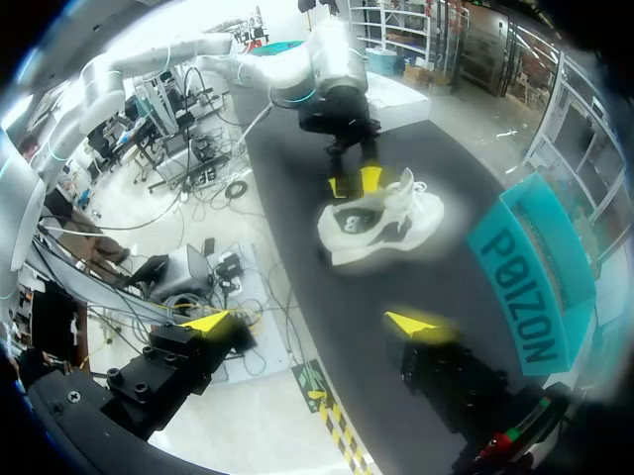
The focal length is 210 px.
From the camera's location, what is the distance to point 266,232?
137.0 cm

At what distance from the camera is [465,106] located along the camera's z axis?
6.917 feet

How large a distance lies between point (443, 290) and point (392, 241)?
5.97 inches

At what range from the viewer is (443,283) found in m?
0.36

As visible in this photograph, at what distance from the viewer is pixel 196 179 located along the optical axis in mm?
1771

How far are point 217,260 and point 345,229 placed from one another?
3.429 ft

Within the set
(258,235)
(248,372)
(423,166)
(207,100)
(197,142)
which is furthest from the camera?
(207,100)

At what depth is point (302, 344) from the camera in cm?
99.9

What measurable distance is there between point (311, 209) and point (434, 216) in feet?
0.91

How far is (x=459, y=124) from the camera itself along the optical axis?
1860 millimetres

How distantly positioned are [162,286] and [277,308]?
0.66 metres

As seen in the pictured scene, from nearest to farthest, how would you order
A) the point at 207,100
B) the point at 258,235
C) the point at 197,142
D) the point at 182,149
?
1. the point at 258,235
2. the point at 182,149
3. the point at 197,142
4. the point at 207,100

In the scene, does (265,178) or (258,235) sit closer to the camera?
(265,178)

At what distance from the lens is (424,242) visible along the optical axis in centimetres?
40.7

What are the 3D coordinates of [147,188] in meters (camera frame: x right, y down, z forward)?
(-2.050, -0.631, 1.984)

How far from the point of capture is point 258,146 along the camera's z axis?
65.2 cm

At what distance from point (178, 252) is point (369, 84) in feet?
4.12

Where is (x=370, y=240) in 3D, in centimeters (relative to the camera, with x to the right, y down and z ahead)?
(10.5, 0.4, 35.5)

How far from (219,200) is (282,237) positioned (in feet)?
4.50

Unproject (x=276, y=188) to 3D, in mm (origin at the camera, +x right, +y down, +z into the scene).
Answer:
(-89, -132, 537)

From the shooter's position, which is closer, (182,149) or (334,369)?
(334,369)

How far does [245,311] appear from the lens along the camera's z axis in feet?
3.36
